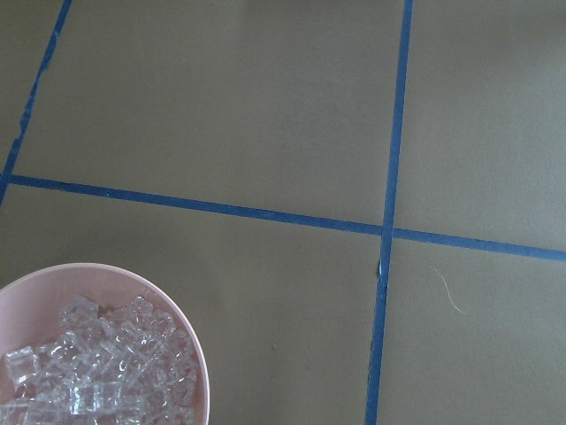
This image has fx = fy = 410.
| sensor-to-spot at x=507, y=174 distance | 42.2 centimeters |
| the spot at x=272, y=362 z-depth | 38.0 centimeters |
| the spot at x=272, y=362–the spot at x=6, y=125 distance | 38.2 centimeters |
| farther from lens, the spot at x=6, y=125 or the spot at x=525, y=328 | The spot at x=6, y=125 |
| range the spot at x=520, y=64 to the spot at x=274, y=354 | 41.0 centimeters |
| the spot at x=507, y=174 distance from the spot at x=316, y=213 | 20.2 centimeters |
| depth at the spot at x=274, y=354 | 38.1 centimeters |
